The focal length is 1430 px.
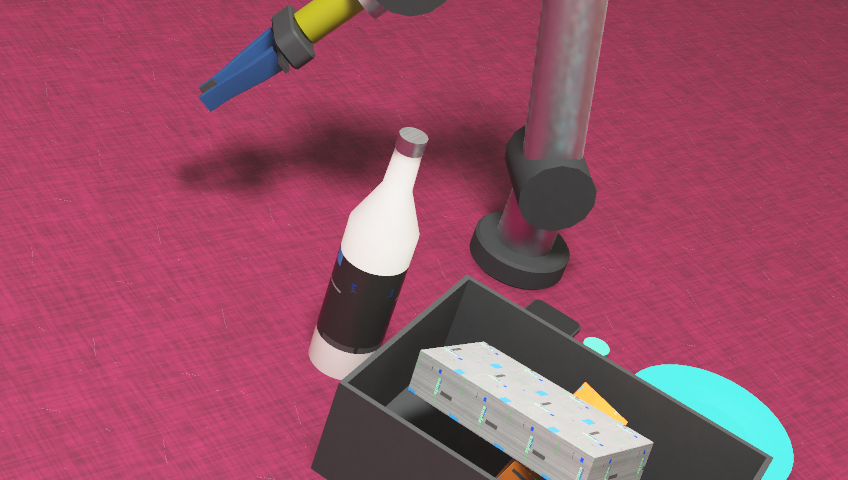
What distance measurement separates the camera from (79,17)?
2.026m

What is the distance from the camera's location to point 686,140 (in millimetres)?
2241

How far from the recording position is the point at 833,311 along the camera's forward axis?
6.423ft

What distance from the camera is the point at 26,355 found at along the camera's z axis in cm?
145.8

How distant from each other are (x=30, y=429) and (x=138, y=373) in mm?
140

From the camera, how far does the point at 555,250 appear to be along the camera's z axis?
1.822 m

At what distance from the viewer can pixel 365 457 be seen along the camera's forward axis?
139.6cm

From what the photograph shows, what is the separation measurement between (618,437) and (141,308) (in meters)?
0.545

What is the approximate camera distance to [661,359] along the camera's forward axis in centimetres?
175.8

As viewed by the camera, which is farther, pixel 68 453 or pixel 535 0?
pixel 535 0

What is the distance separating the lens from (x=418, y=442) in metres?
1.353

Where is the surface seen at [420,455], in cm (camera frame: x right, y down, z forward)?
(-0.3, 20.5, 135.8)

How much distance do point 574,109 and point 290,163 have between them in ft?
1.353

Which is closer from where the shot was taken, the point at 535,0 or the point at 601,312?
the point at 601,312

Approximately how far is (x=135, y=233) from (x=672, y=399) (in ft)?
2.121

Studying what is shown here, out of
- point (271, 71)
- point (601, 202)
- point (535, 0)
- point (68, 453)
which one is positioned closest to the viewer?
point (68, 453)

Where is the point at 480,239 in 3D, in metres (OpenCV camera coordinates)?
(0.071, -0.001, 1.799)

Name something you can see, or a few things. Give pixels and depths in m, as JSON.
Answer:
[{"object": "box", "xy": [527, 415], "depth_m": 1.364}]
